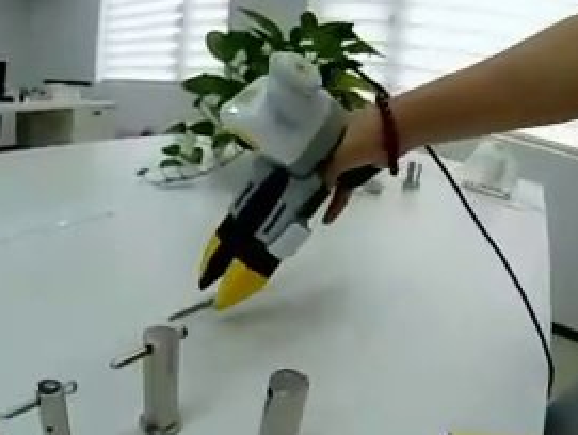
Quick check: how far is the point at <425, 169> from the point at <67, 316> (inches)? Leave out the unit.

52

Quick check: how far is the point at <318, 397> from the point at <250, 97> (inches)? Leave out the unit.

8

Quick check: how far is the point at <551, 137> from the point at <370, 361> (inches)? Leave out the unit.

87

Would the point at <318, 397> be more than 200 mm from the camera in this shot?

yes

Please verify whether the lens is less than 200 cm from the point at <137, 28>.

no

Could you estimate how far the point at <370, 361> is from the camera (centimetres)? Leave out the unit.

34

